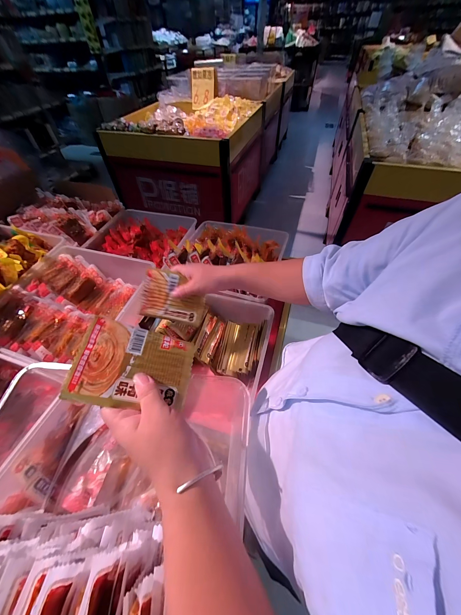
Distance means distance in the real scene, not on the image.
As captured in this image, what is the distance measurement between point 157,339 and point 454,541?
0.251m

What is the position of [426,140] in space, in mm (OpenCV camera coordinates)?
(1040, -889, 1204)

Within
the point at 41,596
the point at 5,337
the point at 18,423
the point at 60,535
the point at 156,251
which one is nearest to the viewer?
the point at 41,596

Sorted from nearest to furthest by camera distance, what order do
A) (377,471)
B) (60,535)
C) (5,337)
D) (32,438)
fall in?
(377,471)
(60,535)
(32,438)
(5,337)

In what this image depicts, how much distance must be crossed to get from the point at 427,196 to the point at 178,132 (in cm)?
156.4

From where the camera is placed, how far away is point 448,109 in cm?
144.4

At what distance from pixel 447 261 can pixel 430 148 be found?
5.170 feet

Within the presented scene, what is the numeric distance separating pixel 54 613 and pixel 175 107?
9.859 ft

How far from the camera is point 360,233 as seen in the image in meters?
1.307

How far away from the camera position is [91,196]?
2.789 ft

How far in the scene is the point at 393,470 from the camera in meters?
0.145

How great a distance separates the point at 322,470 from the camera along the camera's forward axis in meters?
0.173

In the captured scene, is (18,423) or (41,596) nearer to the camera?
(41,596)

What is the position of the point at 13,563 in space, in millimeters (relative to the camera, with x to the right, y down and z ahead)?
(-182, 213, 194)

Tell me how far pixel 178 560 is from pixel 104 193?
100.9 centimetres

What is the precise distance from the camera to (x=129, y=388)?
0.226m

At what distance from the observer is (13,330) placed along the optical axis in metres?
0.479

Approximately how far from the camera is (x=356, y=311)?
0.219m

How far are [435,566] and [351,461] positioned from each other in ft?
0.177

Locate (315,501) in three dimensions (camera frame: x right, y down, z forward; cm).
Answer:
(5.9, 13.5, 16.4)

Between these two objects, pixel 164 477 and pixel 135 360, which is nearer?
pixel 164 477

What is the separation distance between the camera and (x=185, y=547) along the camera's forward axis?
0.166 m

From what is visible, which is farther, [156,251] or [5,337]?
[156,251]
